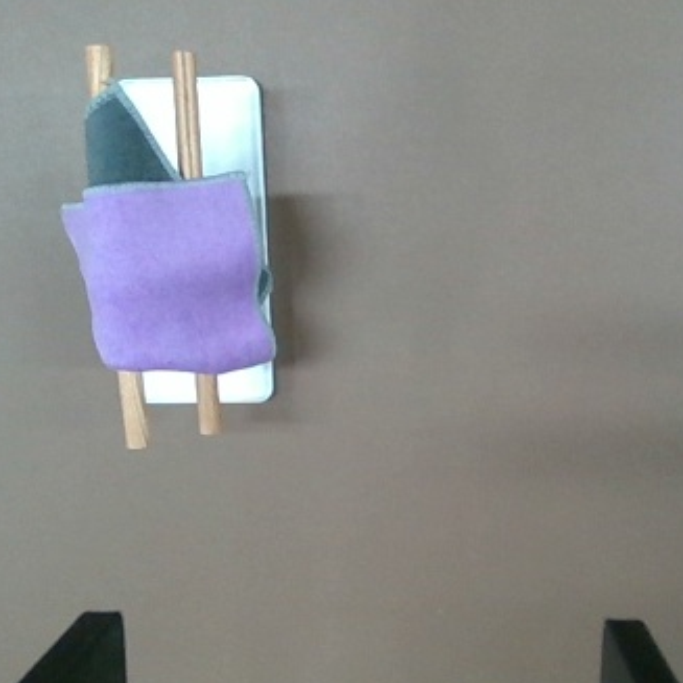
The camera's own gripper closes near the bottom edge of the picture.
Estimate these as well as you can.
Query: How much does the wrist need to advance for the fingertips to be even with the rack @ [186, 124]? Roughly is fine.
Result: 14 inches
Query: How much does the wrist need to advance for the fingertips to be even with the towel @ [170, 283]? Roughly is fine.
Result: 13 inches
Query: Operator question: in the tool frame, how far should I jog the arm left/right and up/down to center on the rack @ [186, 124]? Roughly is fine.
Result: 5 inches left, 7 inches up
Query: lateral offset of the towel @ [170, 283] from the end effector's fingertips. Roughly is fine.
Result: 5 inches left
